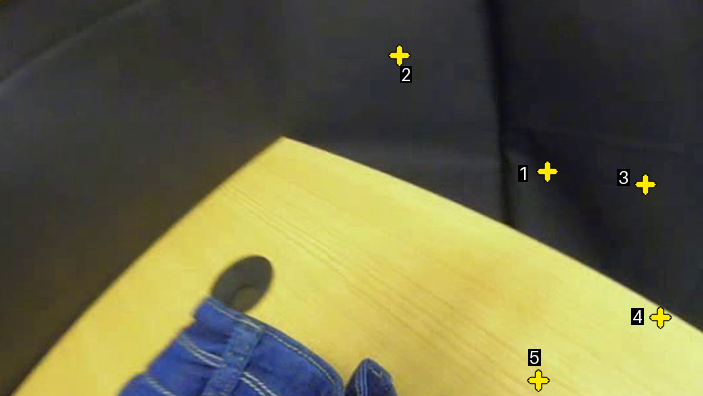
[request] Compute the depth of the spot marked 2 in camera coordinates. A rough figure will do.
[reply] 14 inches from the camera.
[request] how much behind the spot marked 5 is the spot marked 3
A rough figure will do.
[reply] It's 6 inches deeper.
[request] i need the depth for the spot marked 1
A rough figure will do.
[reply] Looks like 17 inches.
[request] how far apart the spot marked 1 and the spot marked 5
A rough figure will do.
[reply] It's about 12 inches.
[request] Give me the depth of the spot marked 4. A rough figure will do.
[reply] Estimated at 8 inches.
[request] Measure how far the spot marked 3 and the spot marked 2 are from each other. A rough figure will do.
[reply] That's roughly 11 inches.
